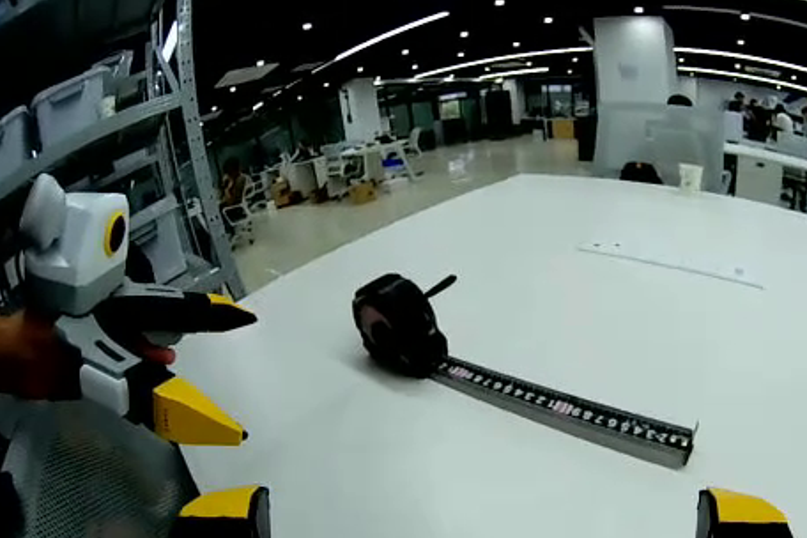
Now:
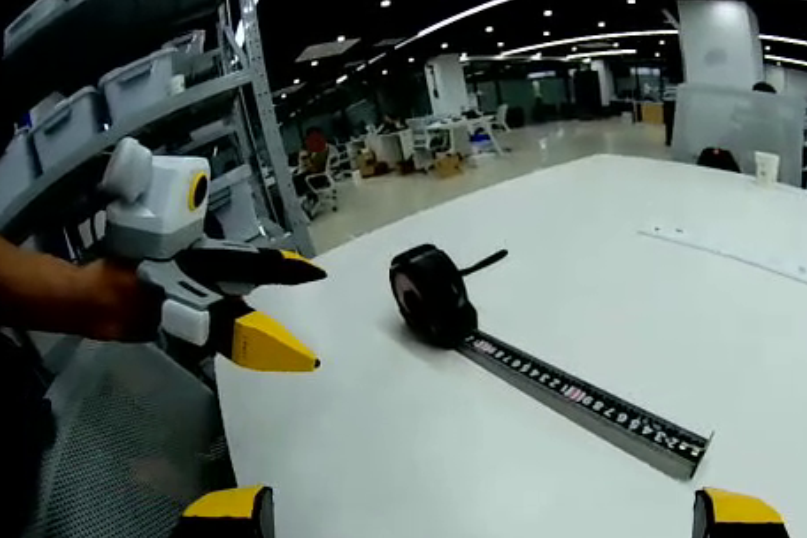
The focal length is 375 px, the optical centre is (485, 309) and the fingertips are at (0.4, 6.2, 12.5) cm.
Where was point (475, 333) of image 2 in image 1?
[447, 360]
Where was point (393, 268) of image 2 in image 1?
[358, 300]
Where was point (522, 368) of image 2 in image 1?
[505, 390]
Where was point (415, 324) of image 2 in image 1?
[380, 356]
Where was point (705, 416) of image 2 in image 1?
[687, 411]
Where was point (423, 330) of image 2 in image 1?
[392, 361]
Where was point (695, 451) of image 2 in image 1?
[685, 441]
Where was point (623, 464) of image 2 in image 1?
[618, 464]
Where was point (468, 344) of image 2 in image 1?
[442, 371]
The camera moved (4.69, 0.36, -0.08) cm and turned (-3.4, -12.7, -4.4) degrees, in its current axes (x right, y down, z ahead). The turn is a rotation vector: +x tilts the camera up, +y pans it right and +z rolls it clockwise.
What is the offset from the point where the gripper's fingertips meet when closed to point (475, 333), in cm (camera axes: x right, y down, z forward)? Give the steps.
Same point in image 1: (447, 360)
Lens distortion: small
Without the rotation = (447, 360) rotated by (3.4, 12.7, 4.4) degrees = (527, 338)
Shift in x = 527 - 475 = 52 px
Pixels from centre = 527 - 485 = 42 px
Depth = (focal length · move right - pixels from centre · move ahead) / shift = (375 · 4.69 - 42 · (-0.08)) / 52 = (1758.75 - (-3.36)) / 52 = 1762.11 / 52 = 33.9 cm
Right of the camera = (x - centre x) · depth / focal length = (475 - 485) · 33.9 / 375 = -0.9 cm
Down from the camera = (y - centre y) · depth / focal length = (333 - 309) · 33.9 / 375 = 2.2 cm
Offset = (right, down, depth) - fingertips = (-0.9, 2.2, 33.9) - (0.4, 6.2, 12.5) = (-1.3, -4.0, 21.4) cm
Between the fingers? no
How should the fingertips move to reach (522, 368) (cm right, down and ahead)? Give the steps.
Same point in image 1: (505, 390)
Lens distortion: small
Without the rotation = (505, 390) rotated by (3.4, 12.7, 4.4) degrees = (584, 374)
Shift in x = 584 - 522 = 62 px
Pixels from centre = 584 - 485 = 99 px
Depth = (focal length · move right - pixels from centre · move ahead) / shift = (375 · 4.69 - 99 · (-0.08)) / 62 = (1758.75 - (-7.92)) / 62 = 1766.67 / 62 = 28.5 cm
Right of the camera = (x - centre x) · depth / focal length = (522 - 485) · 28.5 / 375 = 2.8 cm
Down from the camera = (y - centre y) · depth / focal length = (368 - 309) · 28.5 / 375 = 4.5 cm
Offset = (right, down, depth) - fingertips = (2.8, 4.5, 28.5) - (0.4, 6.2, 12.5) = (2.4, -1.7, 16.0) cm
Between the fingers? no
